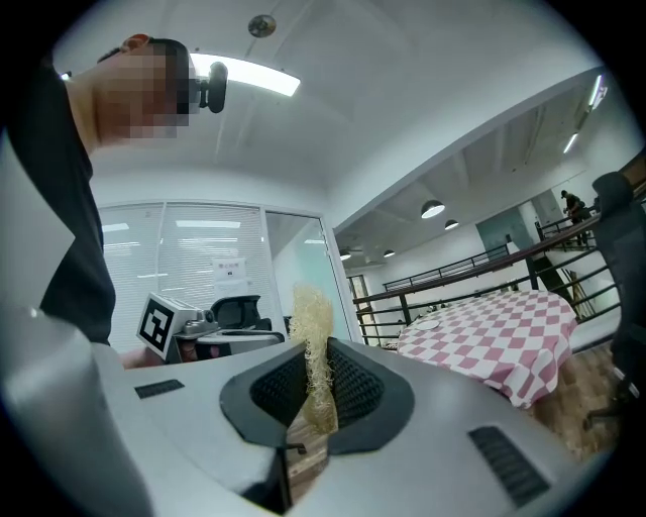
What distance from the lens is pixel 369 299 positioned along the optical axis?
194.6 centimetres

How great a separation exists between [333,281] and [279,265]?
788mm

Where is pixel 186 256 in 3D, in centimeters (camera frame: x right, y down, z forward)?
(-125.6, -3.4, 111.2)

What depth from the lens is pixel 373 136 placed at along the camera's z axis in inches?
66.52

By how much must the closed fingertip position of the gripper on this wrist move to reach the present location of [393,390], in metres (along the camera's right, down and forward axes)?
(0.032, -0.006, -0.065)

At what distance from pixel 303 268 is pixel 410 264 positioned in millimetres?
6258

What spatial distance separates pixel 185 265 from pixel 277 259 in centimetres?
96.4

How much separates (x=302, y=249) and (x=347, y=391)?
1980 millimetres

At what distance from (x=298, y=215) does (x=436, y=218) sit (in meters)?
5.825

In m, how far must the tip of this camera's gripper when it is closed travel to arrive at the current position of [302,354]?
0.025

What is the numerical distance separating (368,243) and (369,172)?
4.289 metres

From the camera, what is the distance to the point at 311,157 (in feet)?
7.958

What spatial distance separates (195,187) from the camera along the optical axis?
1.339 meters

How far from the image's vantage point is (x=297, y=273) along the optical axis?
6.115 ft

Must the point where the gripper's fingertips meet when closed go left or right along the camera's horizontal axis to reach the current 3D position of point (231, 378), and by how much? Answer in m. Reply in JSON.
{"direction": "left", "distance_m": 0.028}

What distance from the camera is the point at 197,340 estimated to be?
0.477 feet

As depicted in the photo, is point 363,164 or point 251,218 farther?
point 363,164

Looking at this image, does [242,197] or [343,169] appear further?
[343,169]

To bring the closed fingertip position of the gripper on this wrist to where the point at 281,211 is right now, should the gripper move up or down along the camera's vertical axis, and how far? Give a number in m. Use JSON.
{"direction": "up", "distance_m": 0.696}

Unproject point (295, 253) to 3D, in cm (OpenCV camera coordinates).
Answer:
(-36.0, -8.6, 193.2)

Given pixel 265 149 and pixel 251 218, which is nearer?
pixel 251 218

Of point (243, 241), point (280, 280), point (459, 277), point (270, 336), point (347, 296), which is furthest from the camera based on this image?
point (347, 296)

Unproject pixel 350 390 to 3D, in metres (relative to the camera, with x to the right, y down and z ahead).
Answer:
(0.015, 0.070, 0.066)

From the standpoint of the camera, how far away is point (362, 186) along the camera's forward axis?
1.899 meters

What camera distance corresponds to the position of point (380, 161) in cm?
166.0

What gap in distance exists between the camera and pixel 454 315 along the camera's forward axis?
0.797 meters

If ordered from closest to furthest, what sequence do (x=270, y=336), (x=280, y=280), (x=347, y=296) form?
1. (x=270, y=336)
2. (x=280, y=280)
3. (x=347, y=296)
